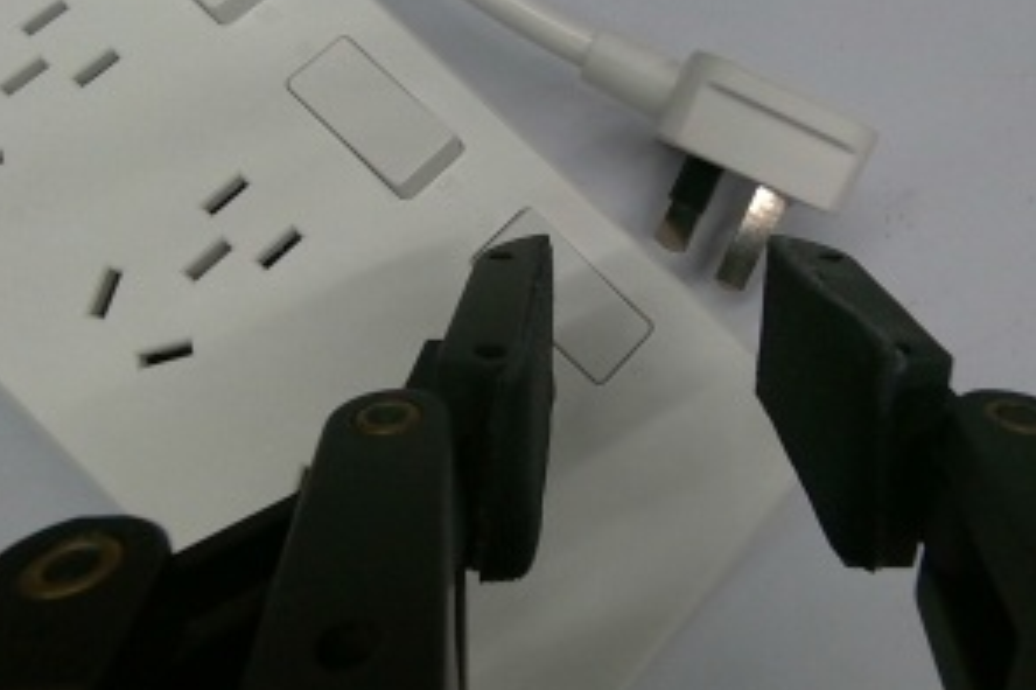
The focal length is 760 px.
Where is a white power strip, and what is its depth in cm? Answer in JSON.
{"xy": [159, 215], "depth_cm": 12.1}
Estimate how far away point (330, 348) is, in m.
0.12
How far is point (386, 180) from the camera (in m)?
0.12
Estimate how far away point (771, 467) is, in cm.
12.3
